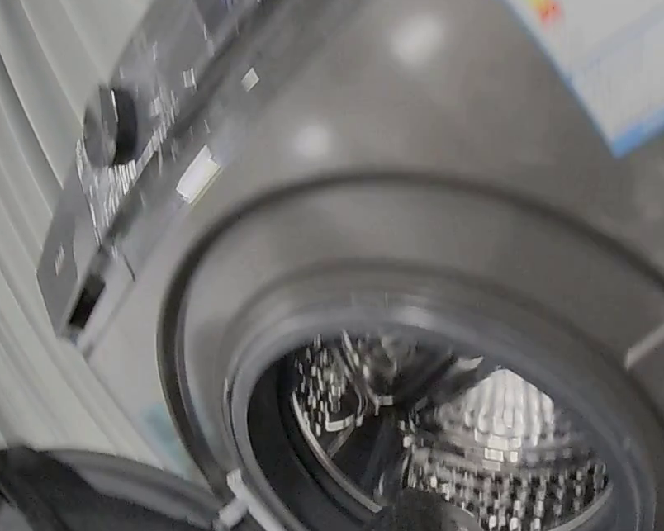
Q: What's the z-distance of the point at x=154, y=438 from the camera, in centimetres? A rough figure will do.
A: 44 cm.
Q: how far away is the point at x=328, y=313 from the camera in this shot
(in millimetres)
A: 247 mm.
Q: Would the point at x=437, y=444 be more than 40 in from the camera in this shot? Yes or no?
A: No.
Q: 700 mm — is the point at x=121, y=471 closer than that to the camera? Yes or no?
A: Yes.
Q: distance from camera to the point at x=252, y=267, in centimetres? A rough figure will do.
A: 28 cm.
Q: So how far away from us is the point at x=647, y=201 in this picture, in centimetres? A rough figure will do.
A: 14 cm.
